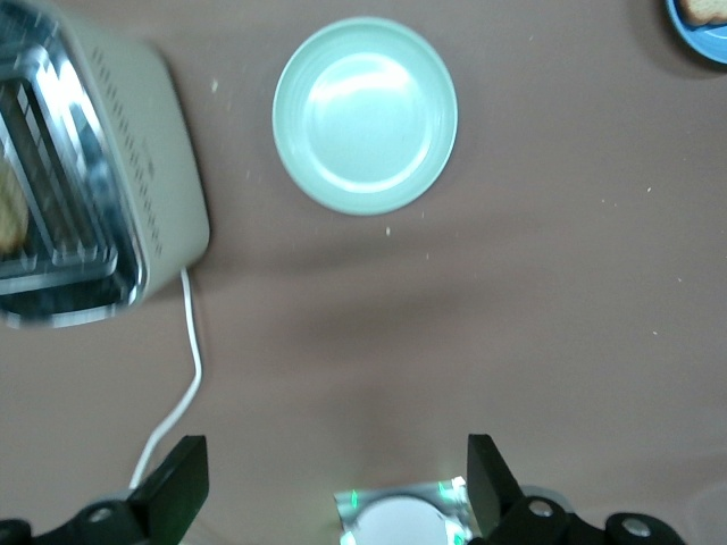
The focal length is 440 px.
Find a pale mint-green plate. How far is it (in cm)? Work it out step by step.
Location: (365, 105)
Opposite edges: (273, 115), (457, 115)
Apparent size = 457 − 273 = 184 px
Real size ≈ 19.9 cm
Distance = focal length × real size / apparent size = 440 × 19.9 / 184 = 47.6 cm
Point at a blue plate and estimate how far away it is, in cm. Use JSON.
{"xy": [708, 40], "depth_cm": 46.6}
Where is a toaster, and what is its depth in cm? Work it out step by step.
Location: (102, 199)
Opposite edges: (104, 30), (104, 318)
Apparent size = 318 − 30 = 288 px
Real size ≈ 24.4 cm
Distance = focal length × real size / apparent size = 440 × 24.4 / 288 = 37.3 cm
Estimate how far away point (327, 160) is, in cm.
50.3
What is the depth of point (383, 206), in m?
0.508
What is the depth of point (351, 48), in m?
0.461
